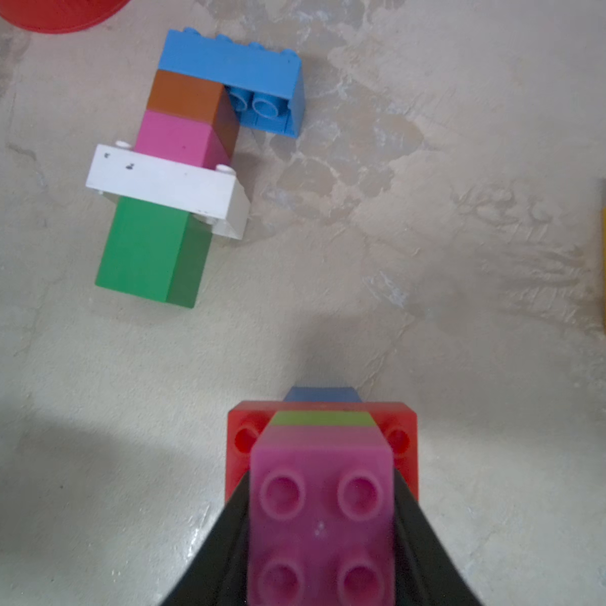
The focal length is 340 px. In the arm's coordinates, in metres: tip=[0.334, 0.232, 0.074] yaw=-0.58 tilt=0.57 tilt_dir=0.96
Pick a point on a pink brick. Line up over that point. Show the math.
Pink brick: pixel (322, 483)
Going straight down, the gripper lands at: (324, 494)
Offset right in the image ≈ 0.000 m
Offset up in the image ≈ 0.013 m
Image right, in the arm's axes = (cos(yaw), sin(yaw)) = (cos(-0.58), sin(-0.58)) = (0.836, -0.548)
Image up, in the arm's axes = (-sin(yaw), cos(yaw)) = (0.548, 0.836)
Move = offset right × image right + offset up × image up = 0.000 × (0.836, -0.548) + 0.013 × (0.548, 0.836) = (0.007, 0.011) m
Target = tip + move = (0.334, 0.232) + (0.007, 0.011) = (0.341, 0.243) m
Distance to move = √(0.007² + 0.011²) = 0.013 m
Lined up before the move (within 0.02 m)? 0.013 < 0.02, so yes
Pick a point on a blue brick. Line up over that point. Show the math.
Blue brick: pixel (255, 70)
Going straight down, the gripper lands at: (324, 494)
Offset right in the image ≈ -0.031 m
Offset up in the image ≈ 0.155 m
Image right, in the arm's axes = (cos(yaw), sin(yaw)) = (cos(-0.58), sin(-0.58)) = (0.836, -0.548)
Image up, in the arm's axes = (-sin(yaw), cos(yaw)) = (0.548, 0.836)
Move = offset right × image right + offset up × image up = -0.031 × (0.836, -0.548) + 0.155 × (0.548, 0.836) = (0.059, 0.147) m
Target = tip + move = (0.334, 0.232) + (0.059, 0.147) = (0.393, 0.379) m
Distance to move = √(0.059² + 0.147²) = 0.158 m
Lined up before the move (within 0.02 m)? 0.158 ≥ 0.02, so no
